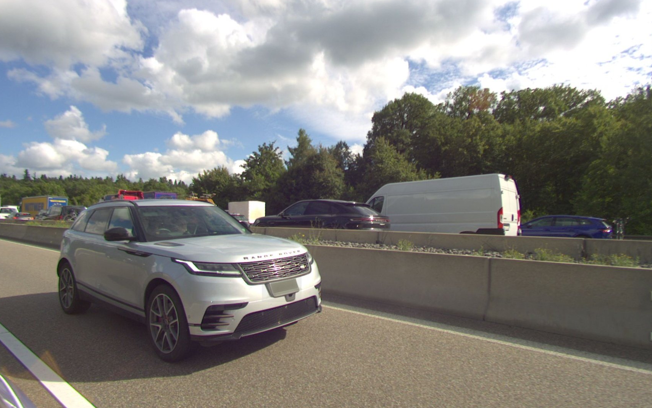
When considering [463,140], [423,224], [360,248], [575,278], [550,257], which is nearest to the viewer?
[575,278]

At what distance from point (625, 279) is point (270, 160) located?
54256 mm

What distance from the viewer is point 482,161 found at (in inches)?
1693

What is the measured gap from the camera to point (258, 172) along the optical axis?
179 feet

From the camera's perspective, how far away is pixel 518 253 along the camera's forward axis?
6125 mm

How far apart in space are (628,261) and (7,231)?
102 feet

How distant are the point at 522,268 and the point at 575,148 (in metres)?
41.2

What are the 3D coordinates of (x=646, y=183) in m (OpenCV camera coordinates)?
(21.64, -1.36, 26.34)

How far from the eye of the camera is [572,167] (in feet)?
128

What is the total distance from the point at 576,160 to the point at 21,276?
46005 mm

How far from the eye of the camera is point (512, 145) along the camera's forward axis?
43439mm

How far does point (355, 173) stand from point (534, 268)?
54919 millimetres

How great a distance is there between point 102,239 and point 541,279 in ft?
19.4

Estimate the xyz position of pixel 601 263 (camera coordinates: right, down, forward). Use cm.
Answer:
(342, 72, 482)

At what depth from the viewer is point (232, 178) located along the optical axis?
53893 mm

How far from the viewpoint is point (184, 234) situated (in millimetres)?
6234

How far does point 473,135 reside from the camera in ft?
151

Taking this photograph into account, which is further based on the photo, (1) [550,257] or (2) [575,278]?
(1) [550,257]

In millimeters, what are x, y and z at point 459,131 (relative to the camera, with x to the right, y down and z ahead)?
(18363, -9665, 52933)

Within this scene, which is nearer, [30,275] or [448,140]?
[30,275]

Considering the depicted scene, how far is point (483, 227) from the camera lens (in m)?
11.3

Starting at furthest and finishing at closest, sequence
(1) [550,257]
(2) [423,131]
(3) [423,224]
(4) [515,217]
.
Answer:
(2) [423,131]
(3) [423,224]
(4) [515,217]
(1) [550,257]

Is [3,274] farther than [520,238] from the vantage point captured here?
Yes
